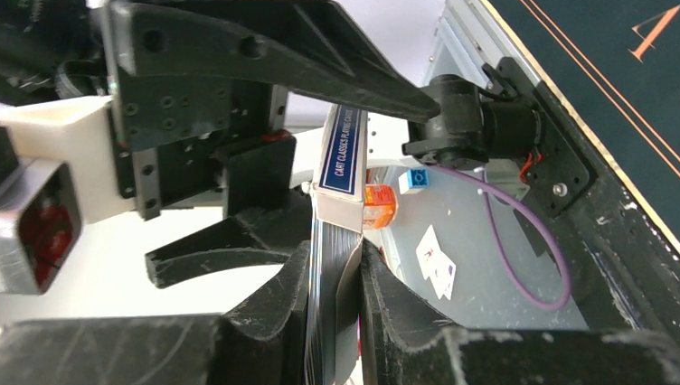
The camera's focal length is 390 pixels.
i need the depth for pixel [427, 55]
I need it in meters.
~0.687 meters.

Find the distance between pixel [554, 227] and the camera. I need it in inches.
~15.9 inches.

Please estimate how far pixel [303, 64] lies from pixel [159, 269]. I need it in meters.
~0.122 meters.

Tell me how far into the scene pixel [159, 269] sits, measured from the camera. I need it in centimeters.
~19.3 centimeters.

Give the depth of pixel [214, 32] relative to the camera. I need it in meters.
~0.135 meters.

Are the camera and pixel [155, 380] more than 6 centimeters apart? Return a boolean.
False

